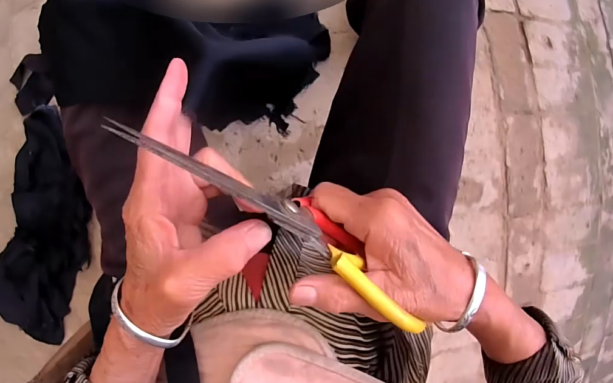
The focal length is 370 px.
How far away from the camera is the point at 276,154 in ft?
2.48

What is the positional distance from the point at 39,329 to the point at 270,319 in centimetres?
83.7

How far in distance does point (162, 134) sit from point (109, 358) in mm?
156

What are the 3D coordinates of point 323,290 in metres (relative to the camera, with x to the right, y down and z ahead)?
(0.010, 0.052, 0.196)

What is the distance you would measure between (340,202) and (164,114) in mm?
112

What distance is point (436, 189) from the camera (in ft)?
1.09

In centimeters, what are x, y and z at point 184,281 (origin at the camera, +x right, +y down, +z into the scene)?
(-6.1, 4.4, 17.6)

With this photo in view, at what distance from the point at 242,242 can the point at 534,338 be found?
234mm

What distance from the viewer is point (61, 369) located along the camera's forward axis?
0.27 metres

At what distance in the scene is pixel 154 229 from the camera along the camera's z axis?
7.26 inches

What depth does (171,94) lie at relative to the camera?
19.0 centimetres

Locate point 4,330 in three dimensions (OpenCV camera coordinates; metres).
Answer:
(-0.884, 0.379, 0.775)

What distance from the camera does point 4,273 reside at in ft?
2.27

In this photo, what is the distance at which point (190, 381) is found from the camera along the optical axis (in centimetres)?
25.7

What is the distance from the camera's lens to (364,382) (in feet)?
0.92

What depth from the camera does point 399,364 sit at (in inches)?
11.57
